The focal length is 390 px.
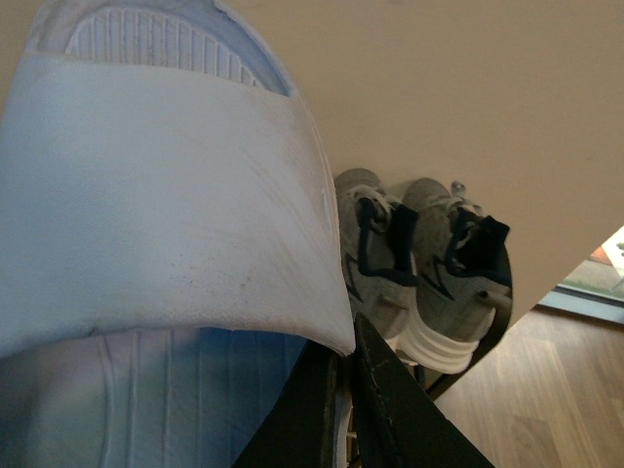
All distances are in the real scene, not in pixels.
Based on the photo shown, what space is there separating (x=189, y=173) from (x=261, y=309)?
0.031 meters

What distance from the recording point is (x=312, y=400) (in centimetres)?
6.8

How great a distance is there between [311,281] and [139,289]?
0.110 ft

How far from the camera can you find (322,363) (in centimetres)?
7.5

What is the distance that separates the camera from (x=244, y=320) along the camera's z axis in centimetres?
6.9

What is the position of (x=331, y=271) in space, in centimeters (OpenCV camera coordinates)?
(0.4, 0.7, 8.9)

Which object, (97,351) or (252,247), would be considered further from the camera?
(97,351)

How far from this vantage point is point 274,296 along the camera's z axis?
74 millimetres

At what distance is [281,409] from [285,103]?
0.079 m

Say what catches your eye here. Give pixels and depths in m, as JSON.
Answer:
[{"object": "pale blue slide slipper", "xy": [157, 195], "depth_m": 0.073}]

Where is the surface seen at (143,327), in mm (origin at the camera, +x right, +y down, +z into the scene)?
(-27, 14, 62)

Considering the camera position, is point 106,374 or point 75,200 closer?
point 75,200

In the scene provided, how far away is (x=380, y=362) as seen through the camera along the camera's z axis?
3.04 inches

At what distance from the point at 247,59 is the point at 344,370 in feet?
0.304

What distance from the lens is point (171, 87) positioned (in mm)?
89

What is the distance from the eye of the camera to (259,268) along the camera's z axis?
0.074 m

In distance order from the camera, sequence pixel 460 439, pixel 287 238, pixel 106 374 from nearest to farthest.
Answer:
1. pixel 460 439
2. pixel 287 238
3. pixel 106 374

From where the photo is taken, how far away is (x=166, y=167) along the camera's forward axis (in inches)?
3.02
